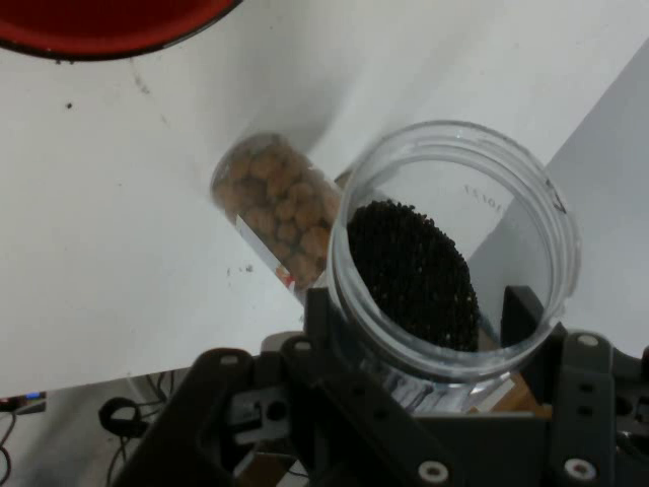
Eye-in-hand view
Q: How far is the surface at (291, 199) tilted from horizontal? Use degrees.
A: 89 degrees.
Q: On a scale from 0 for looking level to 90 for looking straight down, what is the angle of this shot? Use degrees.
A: 29 degrees.
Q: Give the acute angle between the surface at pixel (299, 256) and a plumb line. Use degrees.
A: 2 degrees.
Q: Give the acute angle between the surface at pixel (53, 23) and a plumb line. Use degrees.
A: 27 degrees.
